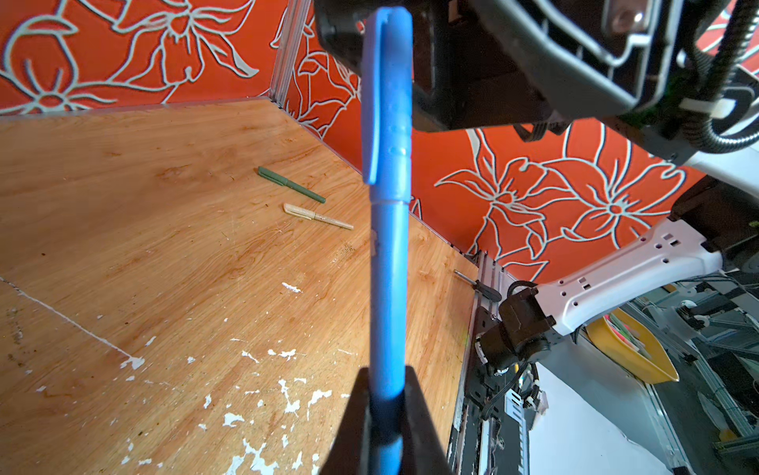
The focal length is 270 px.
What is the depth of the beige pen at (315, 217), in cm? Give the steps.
Physical size: about 13.7 cm
Edge pixels: (283, 207), (353, 229)
Size in the image = sqrt((353 - 283)^2 + (229 - 207)^2) = 73 px
Distance from the camera = focal length * physical size / size in the image = 270 * 13.7 / 73 = 50.7 cm
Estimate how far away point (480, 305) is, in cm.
58.9
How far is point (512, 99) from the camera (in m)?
0.119
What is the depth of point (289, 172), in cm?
56.4
